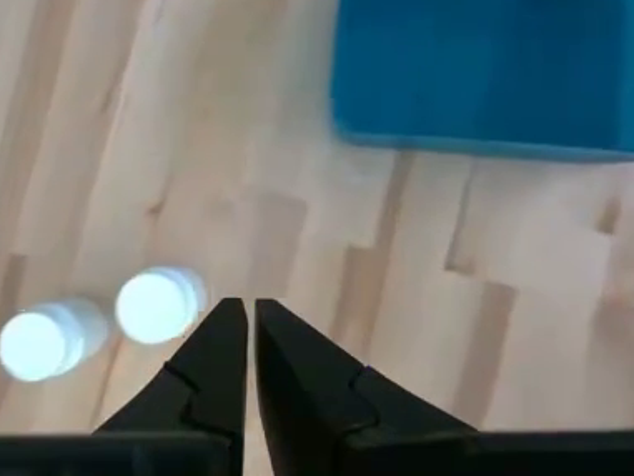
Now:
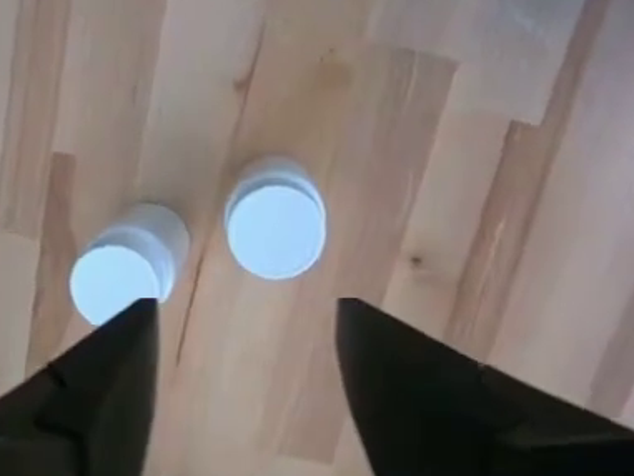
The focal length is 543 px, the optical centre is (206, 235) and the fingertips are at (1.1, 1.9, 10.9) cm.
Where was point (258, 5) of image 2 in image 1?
[168, 158]
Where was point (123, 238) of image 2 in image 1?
[46, 311]
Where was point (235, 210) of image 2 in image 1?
[126, 290]
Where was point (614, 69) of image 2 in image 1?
[420, 213]
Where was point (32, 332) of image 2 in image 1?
out of view
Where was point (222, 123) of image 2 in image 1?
[138, 238]
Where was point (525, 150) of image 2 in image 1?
[361, 267]
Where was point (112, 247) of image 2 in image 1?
[35, 314]
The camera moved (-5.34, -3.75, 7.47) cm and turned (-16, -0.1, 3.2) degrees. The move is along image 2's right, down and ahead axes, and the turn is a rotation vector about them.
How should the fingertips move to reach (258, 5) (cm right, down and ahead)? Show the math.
Same point in image 1: (168, 158)
Lens distortion: small
Without the rotation = (168, 158) rotated by (16, 0.1, -3.2) degrees = (157, -5)
Parallax in x = 157 - 258 = -101 px
Pixels from centre = 157 - 206 = -49 px
Depth = (focal length · move right - pixels from centre · move ahead) / parallax = (543 · (-5.34) - (-49) · 7.47) / (-101) = (-2899.62 - (-366.03)) / (-101) = -2533.59 / (-101) = 25.1 cm
Right of the camera = (x - centre x) · depth / focal length = (258 - 206) · 25.1 / 543 = 2.4 cm
Down from the camera = (y - centre y) · depth / focal length = (5 - 235) · 25.1 / 543 = -10.6 cm
From the fingertips = (right, down, depth) - fingertips = (2.4, -10.6, 25.1) - (1.1, 1.9, 10.9) = (1.3, -12.5, 14.2) cm
Would closing now pinch that exact spot? no
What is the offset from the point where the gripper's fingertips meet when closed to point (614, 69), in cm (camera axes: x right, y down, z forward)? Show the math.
Same point in image 1: (420, 213)
Lens distortion: small
Without the rotation = (420, 213) rotated by (16, 0.1, -3.2) degrees = (427, 42)
Parallax in x = 427 - 614 = -187 px
Pixels from centre = 427 - 206 = 221 px
Depth = (focal length · move right - pixels from centre · move ahead) / parallax = (543 · (-5.34) - 221 · 7.47) / (-187) = (-2899.62 - 1650.87) / (-187) = -4550.49 / (-187) = 24.3 cm
Right of the camera ≈ 18.6 cm
Down from the camera ≈ -7.6 cm
From the fingertips = (right, down, depth) - fingertips = (18.6, -7.6, 24.3) - (1.1, 1.9, 10.9) = (17.5, -9.5, 13.4) cm
Would closing now pinch that exact spot? no
